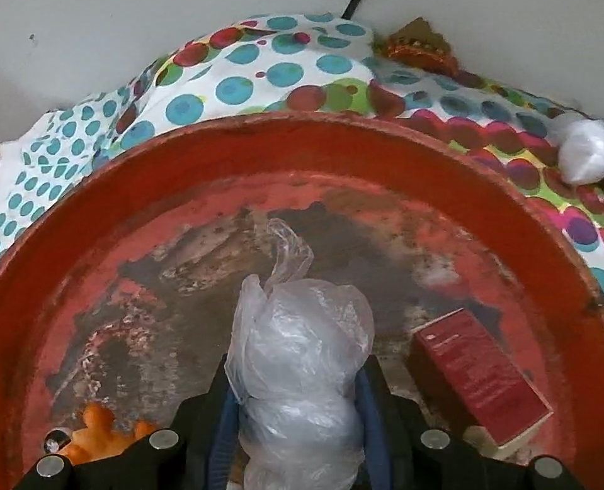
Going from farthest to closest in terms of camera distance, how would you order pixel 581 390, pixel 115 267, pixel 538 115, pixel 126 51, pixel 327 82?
pixel 126 51, pixel 538 115, pixel 327 82, pixel 115 267, pixel 581 390

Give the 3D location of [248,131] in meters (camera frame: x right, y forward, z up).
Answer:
(-0.029, 0.206, 0.062)

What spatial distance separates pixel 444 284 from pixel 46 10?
53.9 cm

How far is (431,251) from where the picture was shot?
7.91 inches

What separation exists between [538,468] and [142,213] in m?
0.218

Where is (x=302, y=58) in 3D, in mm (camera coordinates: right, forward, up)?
(0, 254, 132)

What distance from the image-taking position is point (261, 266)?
0.647ft

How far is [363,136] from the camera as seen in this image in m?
0.203

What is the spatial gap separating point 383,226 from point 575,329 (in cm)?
11.8

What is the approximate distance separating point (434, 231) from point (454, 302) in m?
0.043

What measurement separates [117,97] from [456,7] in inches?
16.02

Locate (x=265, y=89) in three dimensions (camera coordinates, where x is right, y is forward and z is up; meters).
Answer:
(-0.024, 0.242, 0.104)

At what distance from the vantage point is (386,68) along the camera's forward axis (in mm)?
286

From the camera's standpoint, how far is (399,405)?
0.088 metres

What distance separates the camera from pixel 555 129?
0.751ft

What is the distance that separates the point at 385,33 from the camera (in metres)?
0.298

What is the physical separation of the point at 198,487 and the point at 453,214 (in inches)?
7.48

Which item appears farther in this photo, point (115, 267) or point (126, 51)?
point (126, 51)

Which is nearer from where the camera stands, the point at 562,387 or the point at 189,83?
the point at 562,387

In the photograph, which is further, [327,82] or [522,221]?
[327,82]

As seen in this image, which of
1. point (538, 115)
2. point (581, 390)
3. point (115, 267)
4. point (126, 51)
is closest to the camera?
point (581, 390)

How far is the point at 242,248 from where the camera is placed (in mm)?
203

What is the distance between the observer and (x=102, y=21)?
14.10 inches
